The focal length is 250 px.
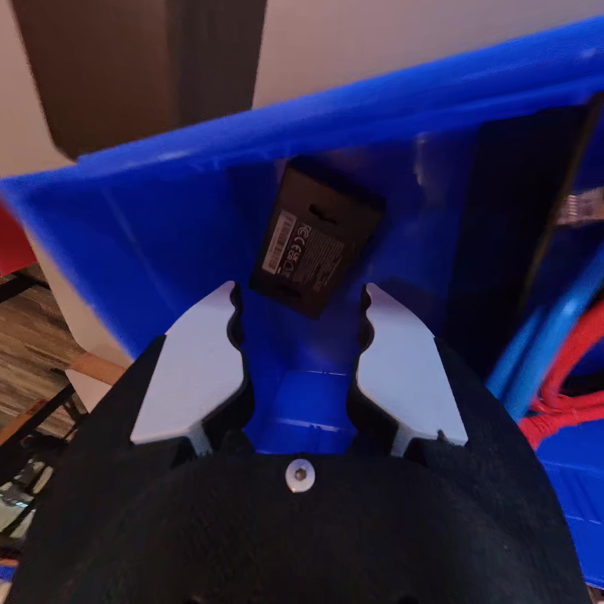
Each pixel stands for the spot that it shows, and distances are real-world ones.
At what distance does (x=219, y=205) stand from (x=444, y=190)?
0.123 meters

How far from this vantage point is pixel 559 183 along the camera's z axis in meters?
0.060

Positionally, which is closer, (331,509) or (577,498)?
(331,509)

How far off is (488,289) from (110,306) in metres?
0.151

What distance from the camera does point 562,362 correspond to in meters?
0.099

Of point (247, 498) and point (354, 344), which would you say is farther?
point (354, 344)

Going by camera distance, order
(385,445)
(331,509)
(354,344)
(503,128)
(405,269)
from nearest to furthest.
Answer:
(331,509)
(385,445)
(503,128)
(405,269)
(354,344)

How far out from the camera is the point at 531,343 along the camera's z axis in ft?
0.259

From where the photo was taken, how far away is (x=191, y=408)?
0.216 ft

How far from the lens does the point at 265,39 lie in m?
0.115

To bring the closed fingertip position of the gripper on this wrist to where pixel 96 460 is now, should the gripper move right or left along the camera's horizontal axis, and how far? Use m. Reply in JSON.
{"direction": "left", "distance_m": 0.045}

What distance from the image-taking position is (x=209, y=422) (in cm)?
6.4

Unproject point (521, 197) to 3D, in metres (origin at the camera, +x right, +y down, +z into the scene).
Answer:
(0.067, -0.032, 0.078)

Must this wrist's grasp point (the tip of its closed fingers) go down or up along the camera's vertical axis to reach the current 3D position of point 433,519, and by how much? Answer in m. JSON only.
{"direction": "down", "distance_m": 0.047}

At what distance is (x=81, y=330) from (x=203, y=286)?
0.286 meters

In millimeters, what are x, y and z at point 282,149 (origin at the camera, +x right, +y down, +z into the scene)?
(-6, -50, 83)

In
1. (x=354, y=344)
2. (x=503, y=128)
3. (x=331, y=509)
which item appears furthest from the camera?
(x=354, y=344)

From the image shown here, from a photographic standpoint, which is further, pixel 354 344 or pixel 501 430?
pixel 354 344

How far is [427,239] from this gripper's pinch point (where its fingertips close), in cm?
7.8

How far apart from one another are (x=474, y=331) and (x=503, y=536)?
106mm

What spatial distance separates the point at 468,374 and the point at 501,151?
81mm

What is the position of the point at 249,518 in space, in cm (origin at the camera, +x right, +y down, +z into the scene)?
(-0.9, 3.8, 4.4)

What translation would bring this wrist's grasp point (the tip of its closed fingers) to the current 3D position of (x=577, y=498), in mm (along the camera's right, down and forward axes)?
(160, 123, 3)

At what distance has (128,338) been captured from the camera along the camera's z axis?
10.5 centimetres

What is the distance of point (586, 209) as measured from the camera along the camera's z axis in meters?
0.077

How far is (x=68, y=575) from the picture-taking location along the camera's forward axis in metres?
0.040

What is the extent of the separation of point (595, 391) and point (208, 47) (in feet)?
0.881
